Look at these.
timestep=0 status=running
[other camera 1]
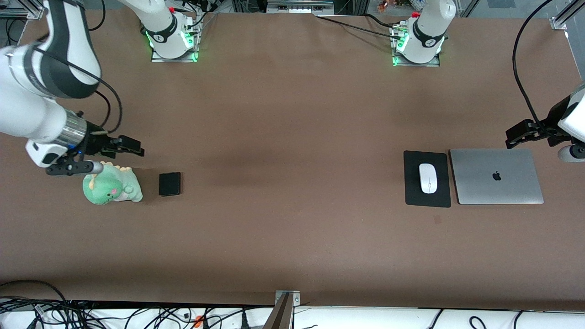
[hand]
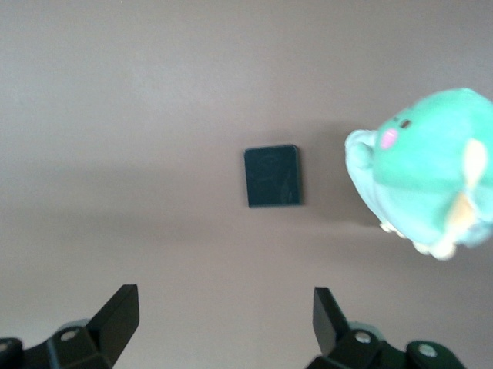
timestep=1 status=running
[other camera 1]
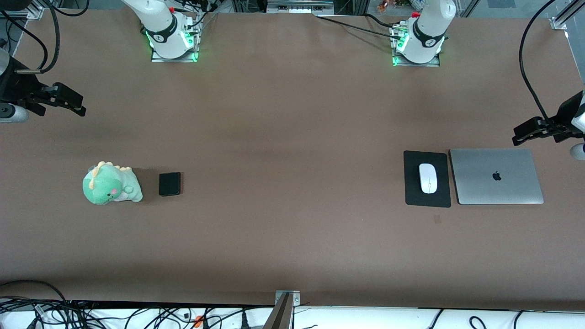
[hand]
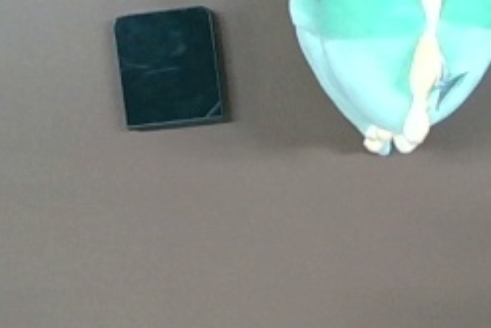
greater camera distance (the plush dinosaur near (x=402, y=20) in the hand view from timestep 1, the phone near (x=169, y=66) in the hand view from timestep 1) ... The phone.
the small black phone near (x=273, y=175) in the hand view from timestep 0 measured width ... 8 cm.
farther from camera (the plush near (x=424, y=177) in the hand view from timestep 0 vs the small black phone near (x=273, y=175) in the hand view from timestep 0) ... The small black phone.
